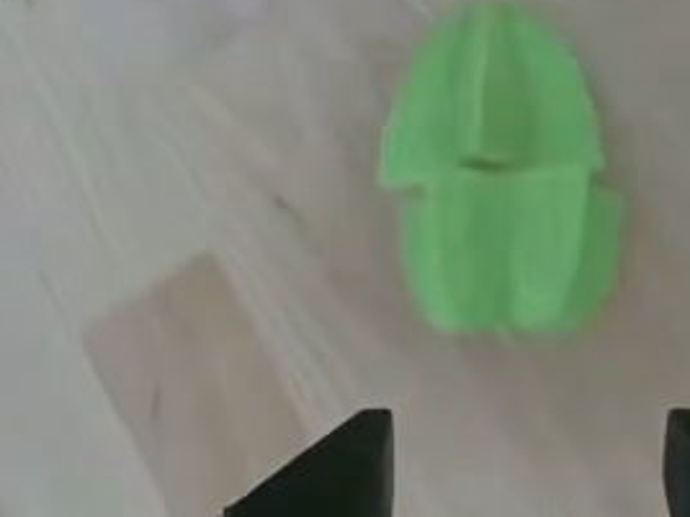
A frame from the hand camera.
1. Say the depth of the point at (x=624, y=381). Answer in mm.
196
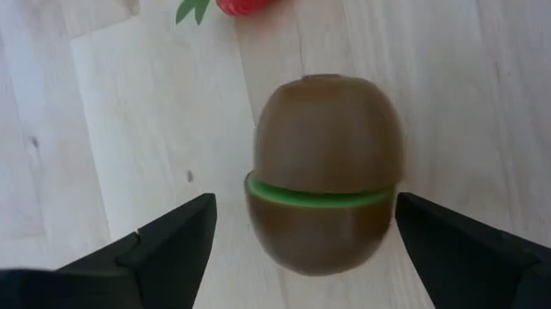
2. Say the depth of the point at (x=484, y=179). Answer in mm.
112
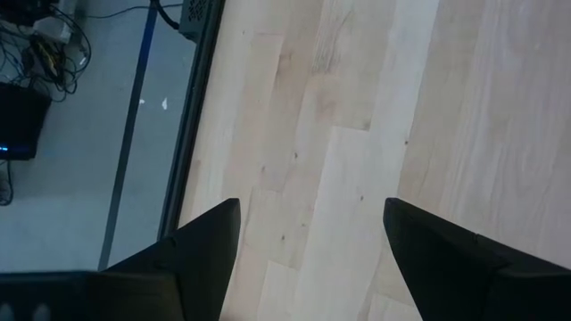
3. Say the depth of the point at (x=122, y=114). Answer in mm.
1673
